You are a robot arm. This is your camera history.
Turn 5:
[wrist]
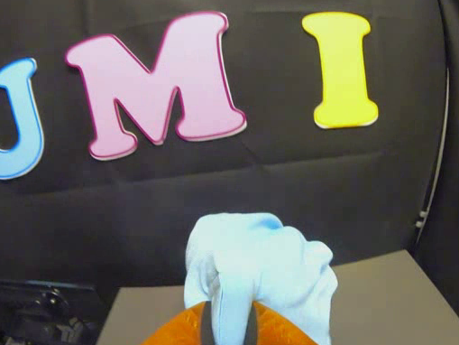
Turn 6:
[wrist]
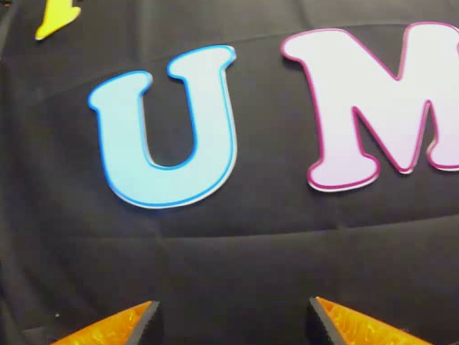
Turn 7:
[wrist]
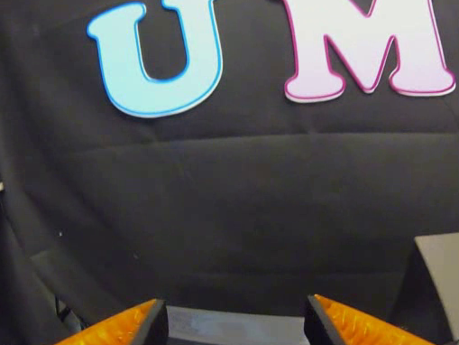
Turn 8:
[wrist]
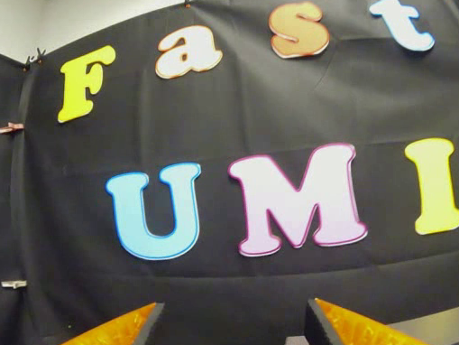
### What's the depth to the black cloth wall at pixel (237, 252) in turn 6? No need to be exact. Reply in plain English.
I'd estimate 457 mm.

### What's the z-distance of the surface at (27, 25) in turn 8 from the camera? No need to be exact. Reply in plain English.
Roughly 1568 mm.

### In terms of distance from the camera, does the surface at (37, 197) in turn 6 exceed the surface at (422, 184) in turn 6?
yep

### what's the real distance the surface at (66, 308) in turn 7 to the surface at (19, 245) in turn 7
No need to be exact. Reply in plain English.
About 317 mm, straight-line.

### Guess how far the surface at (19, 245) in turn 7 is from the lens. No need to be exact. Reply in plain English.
Looks like 765 mm.

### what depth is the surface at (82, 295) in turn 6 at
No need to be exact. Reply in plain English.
547 mm from the camera.

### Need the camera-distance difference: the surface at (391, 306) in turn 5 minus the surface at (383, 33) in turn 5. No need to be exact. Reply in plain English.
Depth difference is -295 mm.

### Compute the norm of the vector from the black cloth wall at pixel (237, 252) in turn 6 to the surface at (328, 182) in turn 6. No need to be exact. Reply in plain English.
Estimated: 192 mm.

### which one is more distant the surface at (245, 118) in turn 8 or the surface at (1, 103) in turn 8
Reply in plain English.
The surface at (1, 103) in turn 8, it's more distant.

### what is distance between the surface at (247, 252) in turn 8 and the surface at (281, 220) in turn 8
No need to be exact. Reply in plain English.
My estimate is 130 mm.

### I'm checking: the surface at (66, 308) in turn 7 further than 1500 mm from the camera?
nope

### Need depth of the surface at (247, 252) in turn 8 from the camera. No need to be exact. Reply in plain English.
Roughly 748 mm from the viewpoint.

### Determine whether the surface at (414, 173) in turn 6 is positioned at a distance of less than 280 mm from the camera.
nope

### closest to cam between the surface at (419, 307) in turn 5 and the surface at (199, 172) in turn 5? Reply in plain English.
The surface at (419, 307) in turn 5, by the look of it.

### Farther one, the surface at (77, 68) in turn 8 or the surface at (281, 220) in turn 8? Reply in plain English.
The surface at (77, 68) in turn 8 is farther.

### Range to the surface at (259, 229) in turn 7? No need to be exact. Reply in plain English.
About 601 mm.

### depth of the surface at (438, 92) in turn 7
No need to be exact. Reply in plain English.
Roughly 435 mm from the viewpoint.

